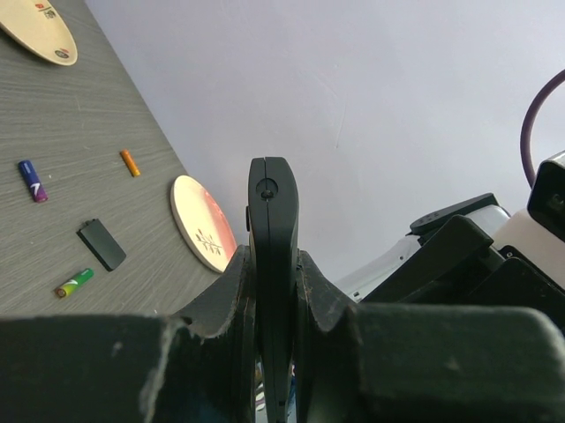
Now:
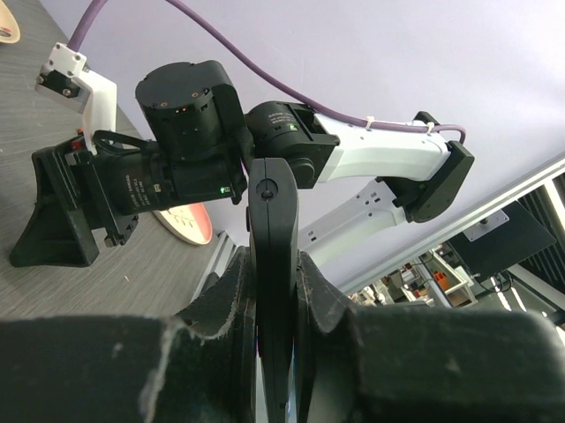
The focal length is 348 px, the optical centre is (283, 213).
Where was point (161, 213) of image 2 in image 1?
[192, 239]
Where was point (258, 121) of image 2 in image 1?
moved
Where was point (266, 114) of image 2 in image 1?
moved
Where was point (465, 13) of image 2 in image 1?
[517, 61]
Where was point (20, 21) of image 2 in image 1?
[77, 41]
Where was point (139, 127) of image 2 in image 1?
[175, 147]
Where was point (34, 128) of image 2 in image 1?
[81, 151]
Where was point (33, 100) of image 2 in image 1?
[83, 122]
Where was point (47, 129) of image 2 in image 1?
[92, 151]
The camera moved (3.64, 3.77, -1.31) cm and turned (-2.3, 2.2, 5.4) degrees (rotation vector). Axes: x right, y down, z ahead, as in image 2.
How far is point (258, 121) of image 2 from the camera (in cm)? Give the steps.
Match in image 1: it moved, so can't triangulate
Depth by eye: about 31.4 cm
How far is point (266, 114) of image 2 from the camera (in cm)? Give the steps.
Match in image 1: it moved, so can't triangulate
Depth by eye: about 31.7 cm
